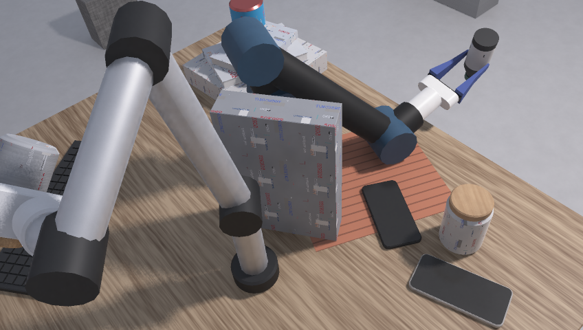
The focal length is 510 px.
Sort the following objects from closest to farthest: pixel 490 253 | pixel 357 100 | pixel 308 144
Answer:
pixel 308 144 → pixel 490 253 → pixel 357 100

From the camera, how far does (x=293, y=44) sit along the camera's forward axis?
1.191 m

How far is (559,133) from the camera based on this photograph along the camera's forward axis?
202.6 cm

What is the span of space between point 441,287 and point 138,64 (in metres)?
0.592

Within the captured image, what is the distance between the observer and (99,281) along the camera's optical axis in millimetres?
451

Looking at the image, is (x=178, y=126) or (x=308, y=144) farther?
(x=308, y=144)

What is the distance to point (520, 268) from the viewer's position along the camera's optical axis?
84.3 centimetres

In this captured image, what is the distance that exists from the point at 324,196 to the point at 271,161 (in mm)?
107

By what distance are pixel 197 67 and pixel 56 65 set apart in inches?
68.54

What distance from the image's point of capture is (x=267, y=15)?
2.770 meters

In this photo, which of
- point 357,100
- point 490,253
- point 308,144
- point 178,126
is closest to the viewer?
point 178,126

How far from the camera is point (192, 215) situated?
3.176ft

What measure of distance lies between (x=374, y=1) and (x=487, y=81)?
85.2cm

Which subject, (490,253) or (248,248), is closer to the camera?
(248,248)

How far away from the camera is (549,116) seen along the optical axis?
82.44 inches

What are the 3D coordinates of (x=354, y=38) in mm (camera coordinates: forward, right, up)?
(2563, 319, 639)

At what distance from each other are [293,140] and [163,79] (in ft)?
0.835

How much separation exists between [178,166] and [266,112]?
395mm

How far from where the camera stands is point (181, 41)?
2.661 meters

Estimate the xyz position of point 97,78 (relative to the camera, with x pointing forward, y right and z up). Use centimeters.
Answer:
(250.2, -96.1, 43.0)

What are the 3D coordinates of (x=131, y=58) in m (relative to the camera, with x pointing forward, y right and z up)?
(0.490, -0.155, 0.104)

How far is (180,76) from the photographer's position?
545mm

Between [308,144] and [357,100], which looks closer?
[308,144]
